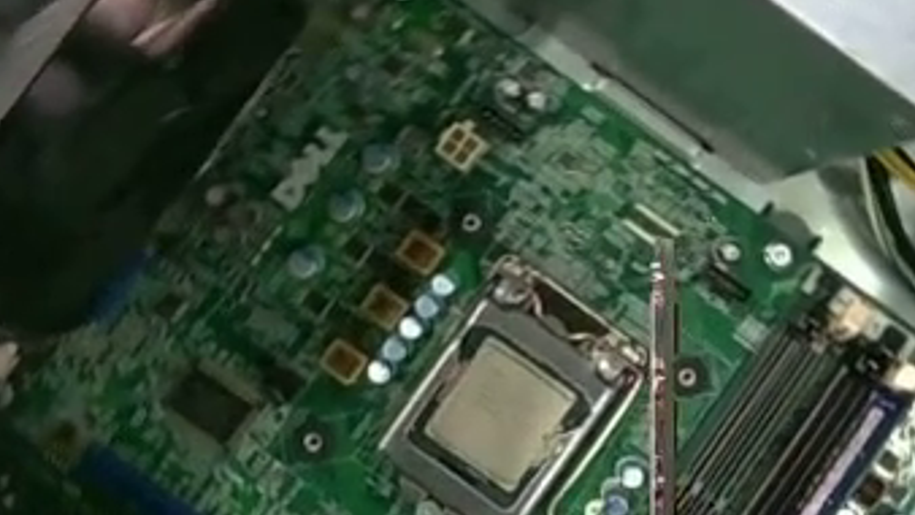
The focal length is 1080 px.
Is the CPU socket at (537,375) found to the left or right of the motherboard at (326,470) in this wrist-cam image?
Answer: right
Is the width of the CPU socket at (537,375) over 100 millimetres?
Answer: nope
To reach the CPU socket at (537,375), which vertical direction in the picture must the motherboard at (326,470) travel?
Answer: up
